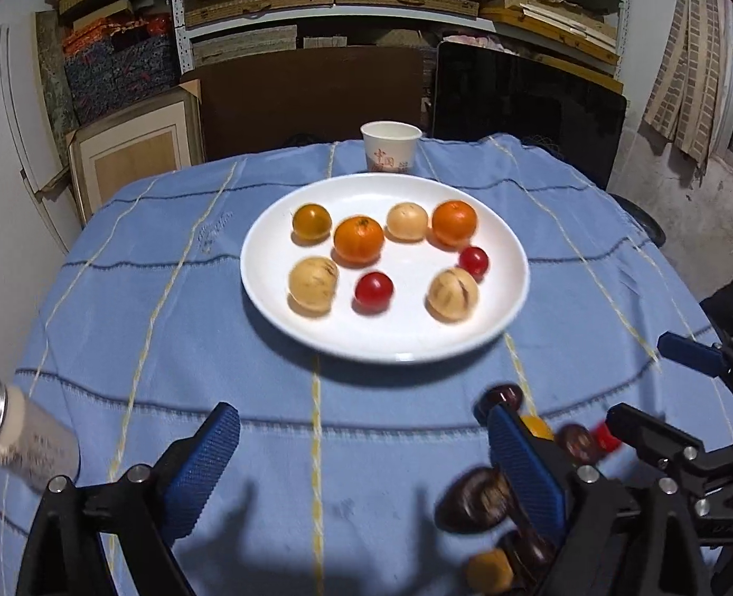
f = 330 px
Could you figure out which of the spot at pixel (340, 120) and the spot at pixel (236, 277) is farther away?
the spot at pixel (340, 120)
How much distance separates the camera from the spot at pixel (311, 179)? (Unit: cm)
around 43.6 cm
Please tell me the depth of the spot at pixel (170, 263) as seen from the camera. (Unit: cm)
around 31.1 cm
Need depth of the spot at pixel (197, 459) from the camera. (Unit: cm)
around 7.7 cm
